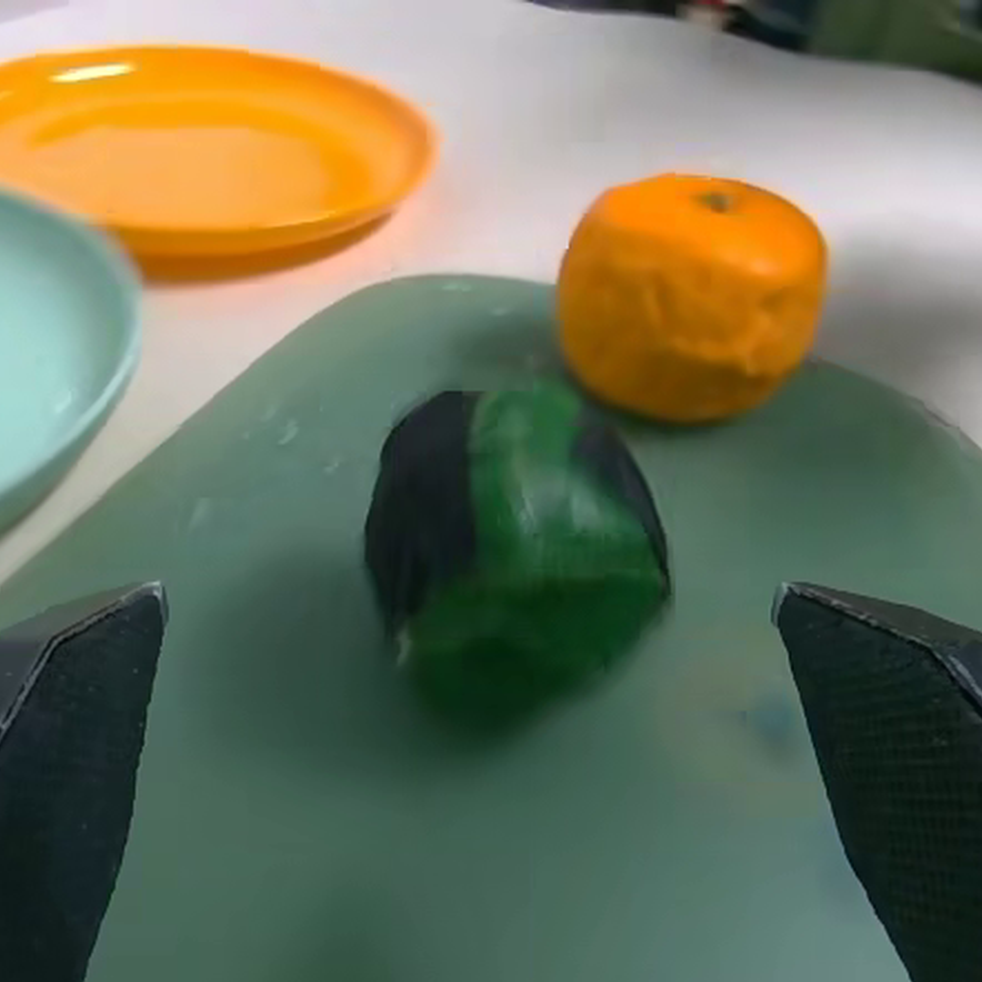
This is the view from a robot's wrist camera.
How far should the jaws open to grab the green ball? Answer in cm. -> 5.1 centimeters
